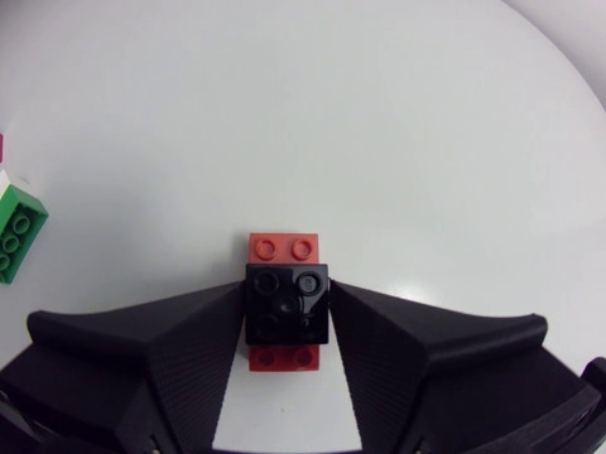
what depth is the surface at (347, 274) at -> Close to 14.8 centimetres.
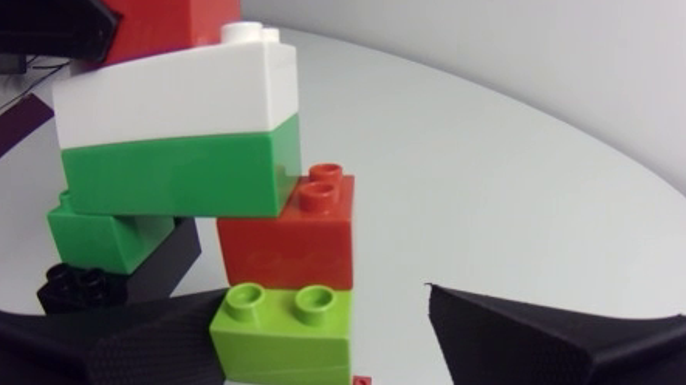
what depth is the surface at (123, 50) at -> Close to 6.5 centimetres.
